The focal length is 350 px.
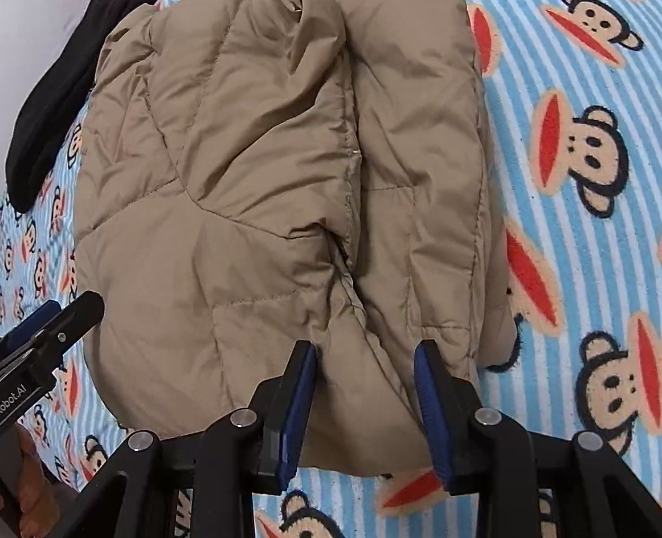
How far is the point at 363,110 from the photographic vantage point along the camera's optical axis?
159 millimetres

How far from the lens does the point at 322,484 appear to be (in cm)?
21.0

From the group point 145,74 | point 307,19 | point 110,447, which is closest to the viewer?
point 307,19

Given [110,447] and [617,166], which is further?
[110,447]

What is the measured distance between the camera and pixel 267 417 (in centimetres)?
7.9

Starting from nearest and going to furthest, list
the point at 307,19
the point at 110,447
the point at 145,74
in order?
the point at 307,19
the point at 145,74
the point at 110,447

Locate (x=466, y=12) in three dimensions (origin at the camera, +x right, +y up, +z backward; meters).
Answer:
(0.069, 0.137, -0.139)

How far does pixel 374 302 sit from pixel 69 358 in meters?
0.436

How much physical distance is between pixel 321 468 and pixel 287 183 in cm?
12.4

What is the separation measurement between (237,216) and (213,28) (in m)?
0.126

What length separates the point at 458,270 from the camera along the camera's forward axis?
13.5 cm

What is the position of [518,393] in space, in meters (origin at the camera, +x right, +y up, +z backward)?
(0.114, -0.078, -0.184)

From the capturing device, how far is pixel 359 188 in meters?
0.154

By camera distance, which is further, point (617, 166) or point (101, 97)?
point (101, 97)

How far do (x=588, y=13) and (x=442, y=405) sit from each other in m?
0.335

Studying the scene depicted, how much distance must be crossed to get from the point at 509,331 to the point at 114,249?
0.793ft

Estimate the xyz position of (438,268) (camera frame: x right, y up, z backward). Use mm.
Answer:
(43, 0, -137)

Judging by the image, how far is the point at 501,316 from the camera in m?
0.181

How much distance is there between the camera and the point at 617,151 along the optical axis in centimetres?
16.9

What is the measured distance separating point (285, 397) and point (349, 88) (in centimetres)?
14.4

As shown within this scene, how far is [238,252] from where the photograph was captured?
0.500 feet

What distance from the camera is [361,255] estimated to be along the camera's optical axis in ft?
0.507
